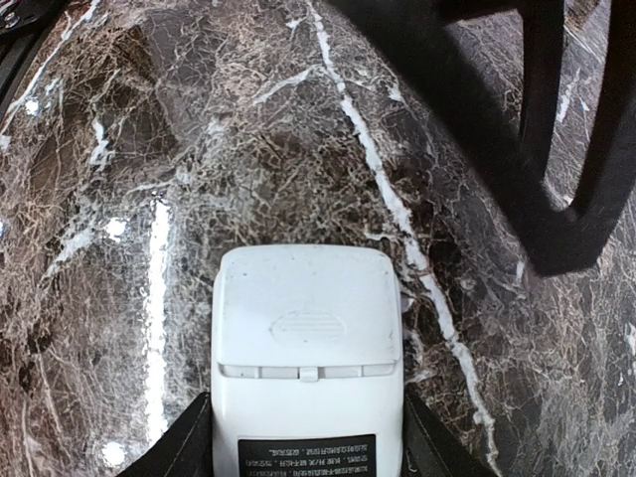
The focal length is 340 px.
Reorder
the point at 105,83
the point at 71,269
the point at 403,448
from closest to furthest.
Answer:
the point at 403,448, the point at 71,269, the point at 105,83

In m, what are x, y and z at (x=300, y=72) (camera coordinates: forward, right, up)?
(0.146, -0.004, 0.078)

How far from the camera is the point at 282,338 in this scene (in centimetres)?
8.6

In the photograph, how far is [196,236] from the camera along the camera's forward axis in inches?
4.59

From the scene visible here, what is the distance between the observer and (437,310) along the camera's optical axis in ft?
0.37

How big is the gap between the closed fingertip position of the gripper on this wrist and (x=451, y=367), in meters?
0.05

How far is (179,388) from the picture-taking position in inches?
3.88

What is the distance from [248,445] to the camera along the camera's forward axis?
0.256ft

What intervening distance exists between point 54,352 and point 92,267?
3.7cm

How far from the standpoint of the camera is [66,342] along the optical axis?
100 mm

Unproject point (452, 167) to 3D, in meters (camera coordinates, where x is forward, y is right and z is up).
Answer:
(0.132, 0.060, 0.030)

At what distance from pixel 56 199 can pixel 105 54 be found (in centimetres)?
9.4

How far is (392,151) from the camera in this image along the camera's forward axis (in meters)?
0.13

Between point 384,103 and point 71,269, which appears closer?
point 71,269

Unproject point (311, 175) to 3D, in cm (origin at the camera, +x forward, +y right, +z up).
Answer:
(12.7, 0.1, 2.4)

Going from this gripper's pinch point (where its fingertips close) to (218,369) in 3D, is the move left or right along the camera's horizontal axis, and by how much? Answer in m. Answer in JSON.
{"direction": "left", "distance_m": 0.025}

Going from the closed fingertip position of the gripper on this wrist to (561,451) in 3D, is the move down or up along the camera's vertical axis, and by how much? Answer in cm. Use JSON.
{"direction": "down", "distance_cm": 3.4}

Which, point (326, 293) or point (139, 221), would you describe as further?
point (139, 221)

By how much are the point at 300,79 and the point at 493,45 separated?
0.13m

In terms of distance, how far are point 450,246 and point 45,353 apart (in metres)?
0.16

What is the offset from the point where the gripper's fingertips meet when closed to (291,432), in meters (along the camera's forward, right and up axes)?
(-0.014, -0.005, 0.001)

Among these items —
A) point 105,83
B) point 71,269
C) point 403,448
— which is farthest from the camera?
point 105,83

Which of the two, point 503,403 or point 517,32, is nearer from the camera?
point 503,403

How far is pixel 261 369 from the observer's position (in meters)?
0.08

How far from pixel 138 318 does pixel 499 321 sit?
0.13 metres

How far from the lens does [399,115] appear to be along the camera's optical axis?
140mm

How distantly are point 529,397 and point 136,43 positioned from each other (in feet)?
0.83
